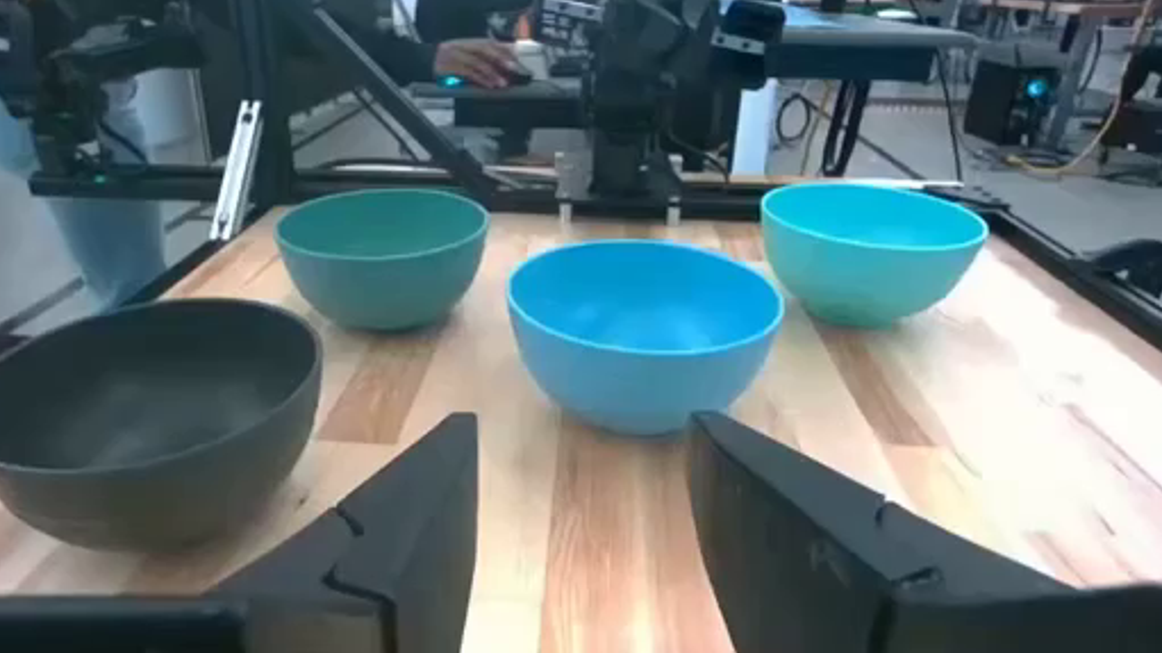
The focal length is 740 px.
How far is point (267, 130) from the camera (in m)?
0.750
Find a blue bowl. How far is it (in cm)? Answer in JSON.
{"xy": [642, 317], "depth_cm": 47.9}
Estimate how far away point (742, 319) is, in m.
0.428
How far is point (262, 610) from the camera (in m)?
0.039
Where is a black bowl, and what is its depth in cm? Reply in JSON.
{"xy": [133, 428], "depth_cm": 36.6}
